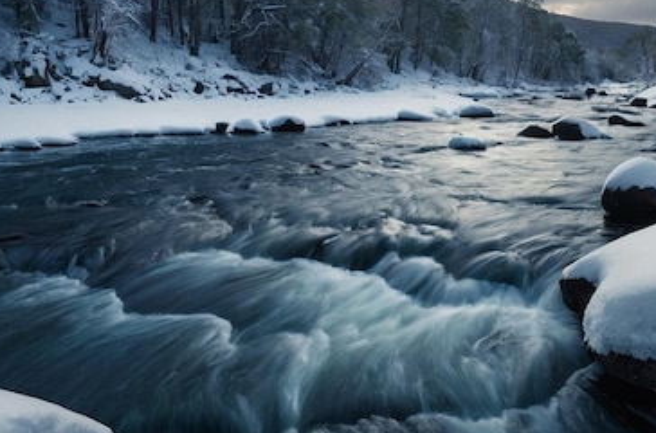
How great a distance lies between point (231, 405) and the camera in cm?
363

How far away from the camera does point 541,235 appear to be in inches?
252

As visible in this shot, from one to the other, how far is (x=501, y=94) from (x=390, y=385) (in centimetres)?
4708

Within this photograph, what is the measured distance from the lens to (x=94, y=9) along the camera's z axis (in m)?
23.6

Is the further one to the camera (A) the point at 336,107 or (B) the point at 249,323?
(A) the point at 336,107

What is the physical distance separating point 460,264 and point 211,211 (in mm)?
4426

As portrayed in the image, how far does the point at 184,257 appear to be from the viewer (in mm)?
6584

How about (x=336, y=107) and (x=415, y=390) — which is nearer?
(x=415, y=390)

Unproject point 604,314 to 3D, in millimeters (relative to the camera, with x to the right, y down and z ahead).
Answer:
(1786, 629, 3217)

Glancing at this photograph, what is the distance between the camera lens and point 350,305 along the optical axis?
5.04 meters

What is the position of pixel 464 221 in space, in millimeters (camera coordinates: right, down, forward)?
(1983, 57, 7326)

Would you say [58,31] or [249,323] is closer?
[249,323]

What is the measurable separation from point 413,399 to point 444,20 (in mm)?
52020

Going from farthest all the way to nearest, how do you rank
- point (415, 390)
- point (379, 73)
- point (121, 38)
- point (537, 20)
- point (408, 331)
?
point (537, 20), point (379, 73), point (121, 38), point (408, 331), point (415, 390)

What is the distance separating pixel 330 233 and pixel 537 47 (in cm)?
7634

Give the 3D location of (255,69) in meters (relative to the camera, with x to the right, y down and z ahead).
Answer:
(-4.46, -9.21, 32.27)

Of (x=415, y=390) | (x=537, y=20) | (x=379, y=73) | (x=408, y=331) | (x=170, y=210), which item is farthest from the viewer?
(x=537, y=20)

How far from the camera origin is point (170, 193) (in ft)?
31.7

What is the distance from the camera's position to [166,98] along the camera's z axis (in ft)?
76.4

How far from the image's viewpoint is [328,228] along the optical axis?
733 cm

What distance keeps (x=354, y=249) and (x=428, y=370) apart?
8.85ft

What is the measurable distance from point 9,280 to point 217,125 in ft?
44.1

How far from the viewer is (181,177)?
36.6ft
